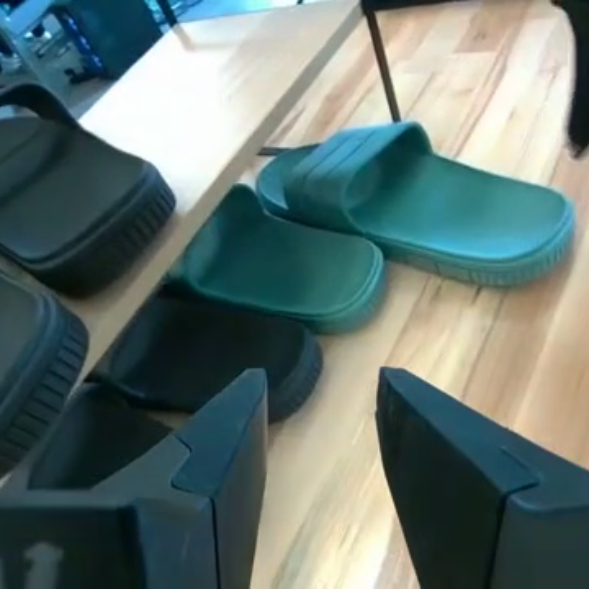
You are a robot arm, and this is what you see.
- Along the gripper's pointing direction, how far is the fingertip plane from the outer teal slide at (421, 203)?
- Roughly 30.4 centimeters ahead of the tips.
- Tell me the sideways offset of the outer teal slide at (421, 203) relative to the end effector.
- Just about 9.8 centimeters to the right.
